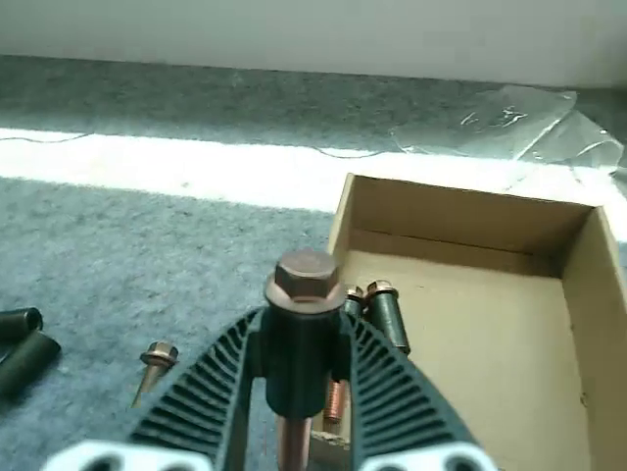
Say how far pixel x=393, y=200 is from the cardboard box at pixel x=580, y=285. 12.0 centimeters.
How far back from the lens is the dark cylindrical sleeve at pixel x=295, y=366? 11.1 centimeters.
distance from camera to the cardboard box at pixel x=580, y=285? 25.9 centimeters.
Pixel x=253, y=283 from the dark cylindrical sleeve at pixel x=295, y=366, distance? 17.2 centimeters.
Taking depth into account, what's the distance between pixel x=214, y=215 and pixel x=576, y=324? 24.2 centimeters.
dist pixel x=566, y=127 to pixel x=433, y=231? 14.6 centimeters.
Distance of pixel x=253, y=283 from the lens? 27.9 centimeters.
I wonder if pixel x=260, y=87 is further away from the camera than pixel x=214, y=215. Yes.
